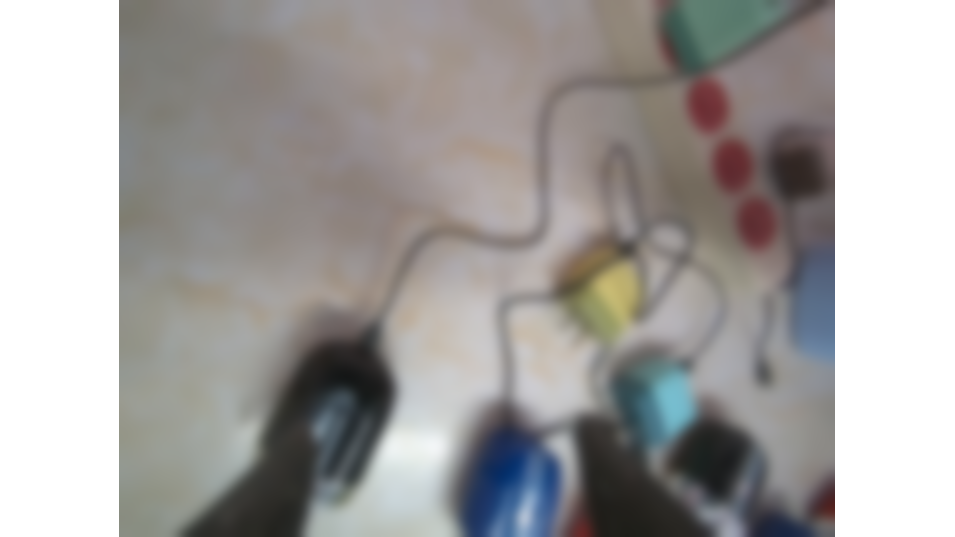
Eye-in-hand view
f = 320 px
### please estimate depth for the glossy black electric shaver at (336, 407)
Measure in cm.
14.8

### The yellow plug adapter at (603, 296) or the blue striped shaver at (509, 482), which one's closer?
blue striped shaver

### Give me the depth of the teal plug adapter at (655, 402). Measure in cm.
23.0

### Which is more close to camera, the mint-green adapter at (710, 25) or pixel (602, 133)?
mint-green adapter at (710, 25)

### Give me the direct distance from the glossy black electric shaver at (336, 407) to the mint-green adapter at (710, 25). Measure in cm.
29.1

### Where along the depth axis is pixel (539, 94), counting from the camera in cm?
22.9

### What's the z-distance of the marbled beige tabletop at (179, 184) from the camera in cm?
15.0

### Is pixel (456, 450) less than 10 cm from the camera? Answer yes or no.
No

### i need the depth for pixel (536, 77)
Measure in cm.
22.8

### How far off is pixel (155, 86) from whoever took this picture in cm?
14.6

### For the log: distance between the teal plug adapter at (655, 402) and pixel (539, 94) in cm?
21.2

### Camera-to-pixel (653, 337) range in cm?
26.4

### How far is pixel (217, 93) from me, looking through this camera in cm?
15.6

